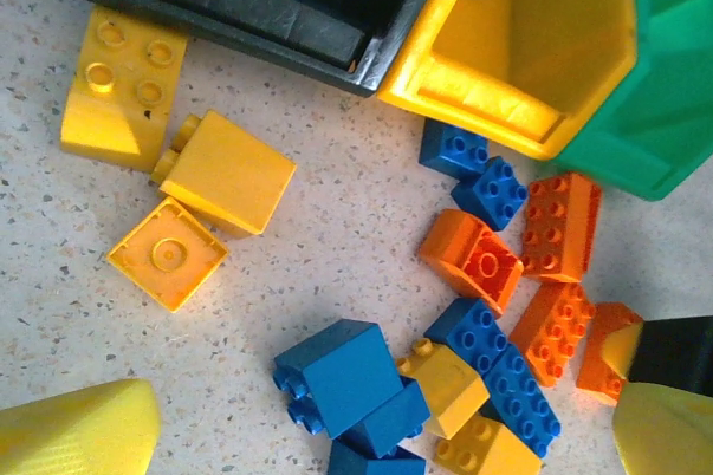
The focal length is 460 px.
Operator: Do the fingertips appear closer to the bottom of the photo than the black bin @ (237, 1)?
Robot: yes
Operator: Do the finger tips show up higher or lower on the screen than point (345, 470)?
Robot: higher
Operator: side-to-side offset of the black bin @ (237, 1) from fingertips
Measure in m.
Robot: left 0.056
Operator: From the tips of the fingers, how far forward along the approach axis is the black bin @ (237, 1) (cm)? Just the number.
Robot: 12.1
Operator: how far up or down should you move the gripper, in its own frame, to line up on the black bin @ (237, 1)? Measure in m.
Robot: up 0.074
